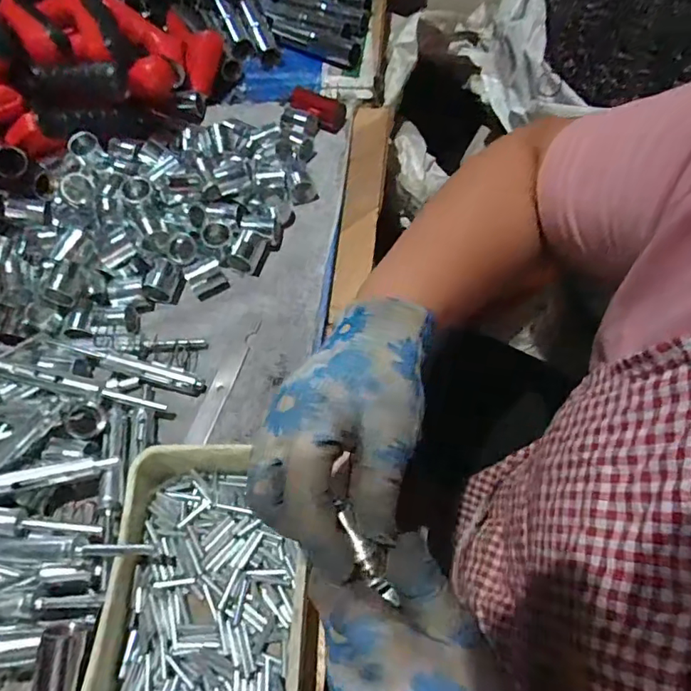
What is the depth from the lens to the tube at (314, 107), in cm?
60.9
